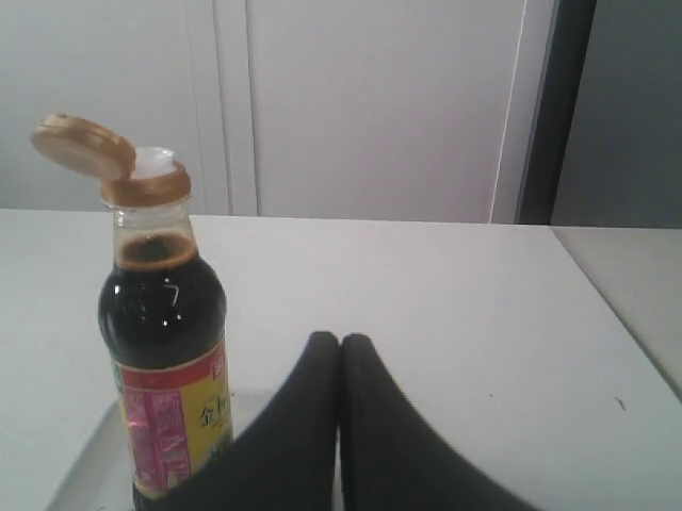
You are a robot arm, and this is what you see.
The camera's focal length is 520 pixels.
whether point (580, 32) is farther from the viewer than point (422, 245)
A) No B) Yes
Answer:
B
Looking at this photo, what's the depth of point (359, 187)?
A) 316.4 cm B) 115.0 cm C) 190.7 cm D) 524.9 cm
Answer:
B
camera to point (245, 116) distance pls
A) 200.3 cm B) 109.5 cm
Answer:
B
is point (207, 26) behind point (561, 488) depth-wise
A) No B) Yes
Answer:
B
